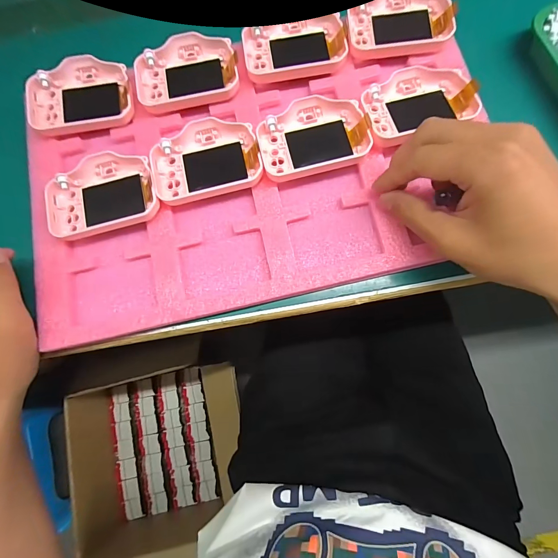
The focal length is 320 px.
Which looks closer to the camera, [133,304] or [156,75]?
[133,304]

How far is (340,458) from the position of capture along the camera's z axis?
1.122 ft

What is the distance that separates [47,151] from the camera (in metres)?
0.272

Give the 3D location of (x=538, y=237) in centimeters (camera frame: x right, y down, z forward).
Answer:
(13.7, -2.2, 17.1)

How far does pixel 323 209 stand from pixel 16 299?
0.230m

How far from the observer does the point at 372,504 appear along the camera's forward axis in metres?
0.313

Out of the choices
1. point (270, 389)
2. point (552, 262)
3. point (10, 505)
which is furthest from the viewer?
point (270, 389)

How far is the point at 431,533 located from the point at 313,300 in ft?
0.833

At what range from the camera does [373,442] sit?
13.57 inches

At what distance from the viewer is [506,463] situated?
39.5 cm

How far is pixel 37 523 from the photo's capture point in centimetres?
25.4

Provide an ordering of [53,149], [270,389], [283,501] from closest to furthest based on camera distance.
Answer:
[53,149], [283,501], [270,389]

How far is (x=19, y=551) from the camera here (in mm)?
239

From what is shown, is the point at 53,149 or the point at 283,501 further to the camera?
the point at 283,501

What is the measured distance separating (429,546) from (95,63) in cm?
51.7

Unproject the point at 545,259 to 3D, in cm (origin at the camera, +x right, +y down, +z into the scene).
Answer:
(14.4, -1.1, 17.4)

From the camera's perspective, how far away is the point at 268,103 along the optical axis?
274 millimetres

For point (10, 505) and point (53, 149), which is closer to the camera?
point (10, 505)

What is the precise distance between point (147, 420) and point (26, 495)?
2.394 ft

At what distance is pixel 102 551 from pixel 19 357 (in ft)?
2.686

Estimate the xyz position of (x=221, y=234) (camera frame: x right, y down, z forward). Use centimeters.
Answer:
(-4.5, -3.5, 25.6)

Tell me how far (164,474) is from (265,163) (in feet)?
3.083

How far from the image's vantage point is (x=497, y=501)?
366mm
